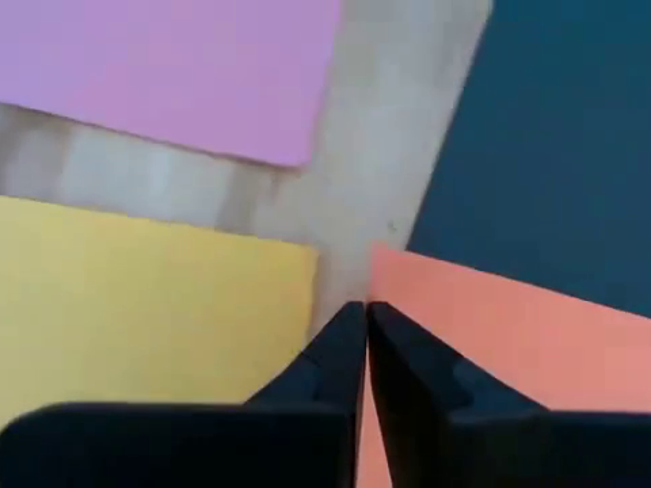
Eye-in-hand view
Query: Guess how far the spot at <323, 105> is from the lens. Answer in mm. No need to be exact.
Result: Approximately 215 millimeters
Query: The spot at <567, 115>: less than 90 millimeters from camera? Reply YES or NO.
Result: NO
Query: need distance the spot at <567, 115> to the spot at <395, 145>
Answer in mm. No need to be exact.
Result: Approximately 92 millimeters
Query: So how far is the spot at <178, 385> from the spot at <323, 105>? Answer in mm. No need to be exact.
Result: Approximately 150 millimeters
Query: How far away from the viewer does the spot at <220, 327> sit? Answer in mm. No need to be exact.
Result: Approximately 205 millimeters
